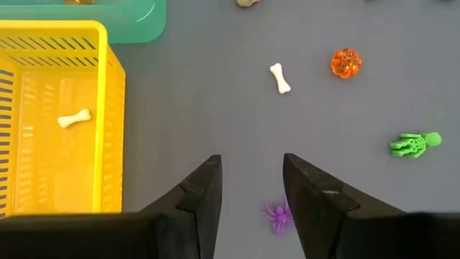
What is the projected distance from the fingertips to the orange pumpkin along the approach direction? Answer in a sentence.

The approach-axis offset between the TCP and the orange pumpkin is 10.2cm.

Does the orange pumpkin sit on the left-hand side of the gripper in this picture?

No.

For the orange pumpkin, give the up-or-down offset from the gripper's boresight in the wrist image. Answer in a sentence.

To bring the jaws onto the orange pumpkin vertically in the wrist view, the gripper should travel 3.9cm up.

